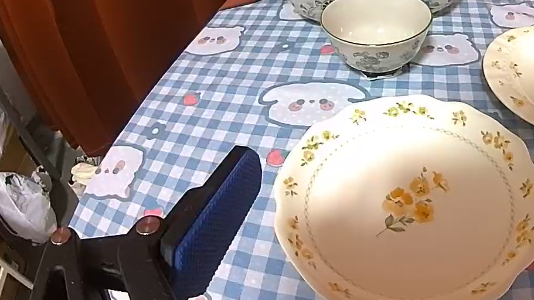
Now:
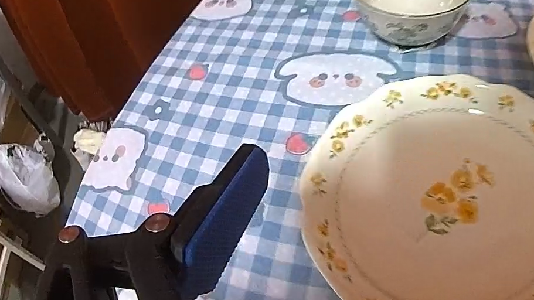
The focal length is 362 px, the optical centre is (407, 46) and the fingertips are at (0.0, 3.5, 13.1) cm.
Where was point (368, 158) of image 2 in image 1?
[335, 167]
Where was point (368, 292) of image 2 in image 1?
[330, 277]
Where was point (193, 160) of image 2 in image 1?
[185, 172]
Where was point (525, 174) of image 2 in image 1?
[477, 180]
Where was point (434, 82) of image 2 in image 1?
[394, 102]
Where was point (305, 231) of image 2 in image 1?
[278, 227]
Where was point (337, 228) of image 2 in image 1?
[306, 224]
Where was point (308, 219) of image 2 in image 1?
[281, 216]
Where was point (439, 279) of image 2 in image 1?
[396, 270]
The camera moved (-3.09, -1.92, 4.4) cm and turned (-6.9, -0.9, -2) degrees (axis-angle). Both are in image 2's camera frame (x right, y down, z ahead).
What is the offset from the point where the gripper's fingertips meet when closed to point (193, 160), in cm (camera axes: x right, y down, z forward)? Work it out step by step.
In image 1: (185, 172)
Lens distortion: too large to triangulate
Depth ~ 26.7 cm
Right of the camera ~ -18.9 cm
Down from the camera ~ 10.1 cm
From the fingertips = (right, down, depth) - fingertips = (-18.9, 10.1, 26.7) - (0.0, 3.5, 13.1) = (-18.9, 6.6, 13.6) cm
If I closed now, would that point be between the fingertips? no
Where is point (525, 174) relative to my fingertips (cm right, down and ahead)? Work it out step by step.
In image 1: (477, 180)
Lens distortion: too large to triangulate
Depth ~ 26.4 cm
Right of the camera ~ 9.3 cm
Down from the camera ~ 10.2 cm
From the fingertips = (right, down, depth) - fingertips = (9.3, 10.2, 26.4) - (0.0, 3.5, 13.1) = (9.3, 6.7, 13.3) cm
If I closed now, would that point be between the fingertips? no
